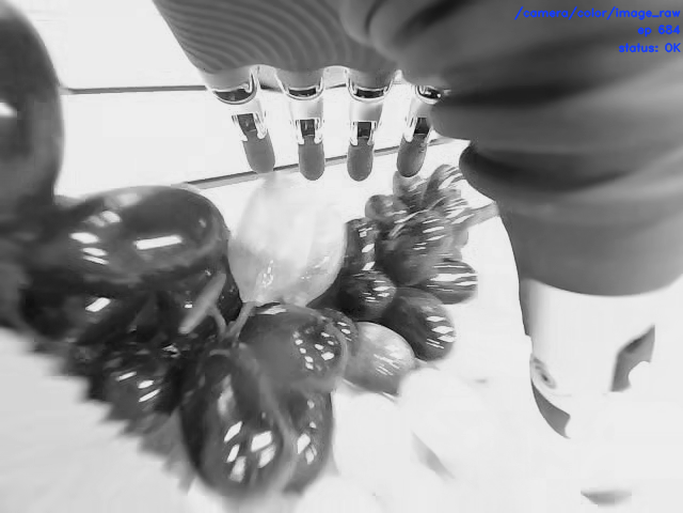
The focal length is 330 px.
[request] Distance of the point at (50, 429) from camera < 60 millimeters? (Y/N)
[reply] N
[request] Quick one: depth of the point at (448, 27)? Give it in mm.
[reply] 48 millimeters, roughly.
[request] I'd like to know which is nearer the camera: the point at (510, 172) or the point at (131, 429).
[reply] That's the point at (510, 172).
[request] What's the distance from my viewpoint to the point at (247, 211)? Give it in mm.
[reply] Close to 150 millimeters.
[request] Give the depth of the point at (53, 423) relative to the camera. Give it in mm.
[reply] 84 millimeters from the camera.
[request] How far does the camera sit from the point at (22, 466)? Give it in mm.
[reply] Roughly 76 millimeters from the viewpoint.
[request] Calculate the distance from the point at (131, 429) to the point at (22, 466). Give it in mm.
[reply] ~29 millimeters
